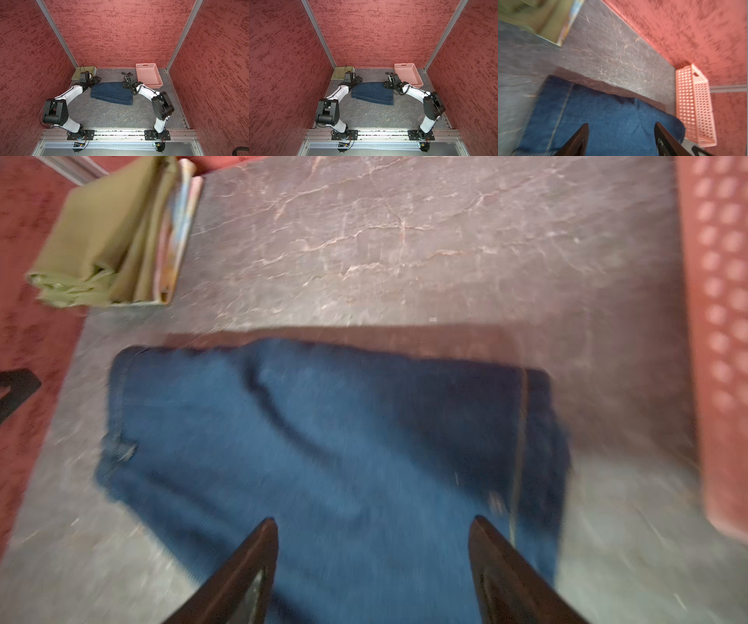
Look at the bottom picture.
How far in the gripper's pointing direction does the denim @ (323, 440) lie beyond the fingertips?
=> 9.8cm.
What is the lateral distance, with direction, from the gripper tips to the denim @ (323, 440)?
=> Left by 3.2cm.
